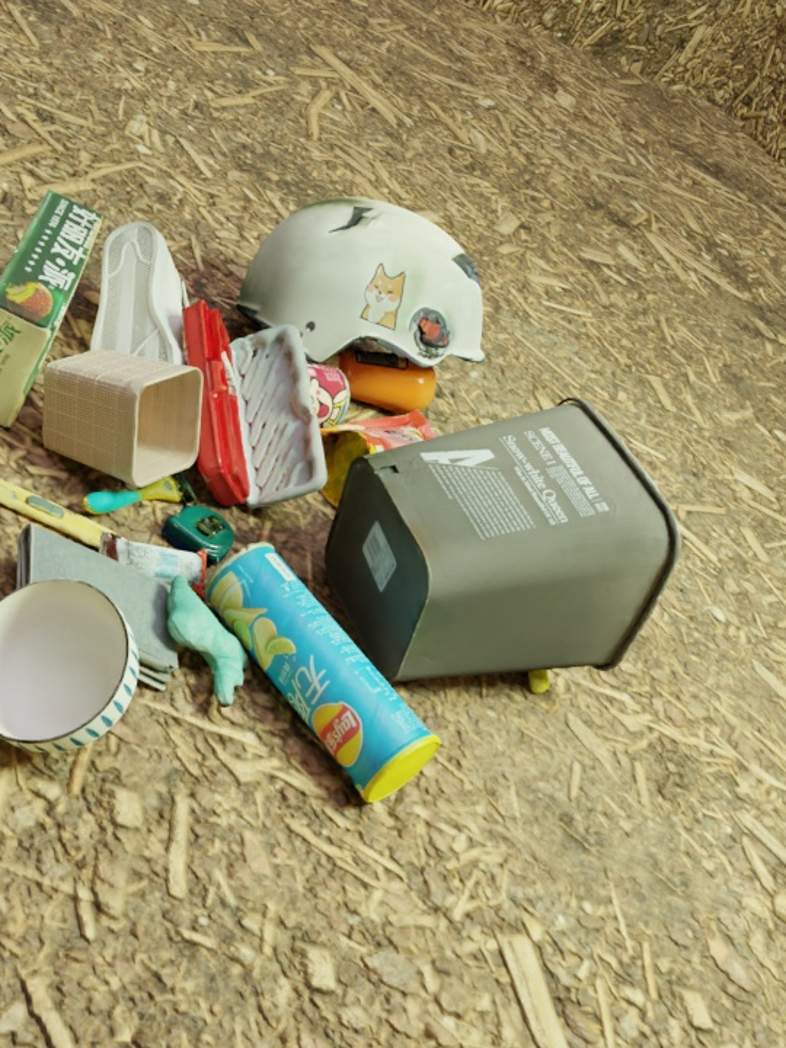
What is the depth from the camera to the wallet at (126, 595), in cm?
99.6
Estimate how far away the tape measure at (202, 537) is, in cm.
113.6
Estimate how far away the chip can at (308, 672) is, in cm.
103.0
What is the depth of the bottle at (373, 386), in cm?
144.1
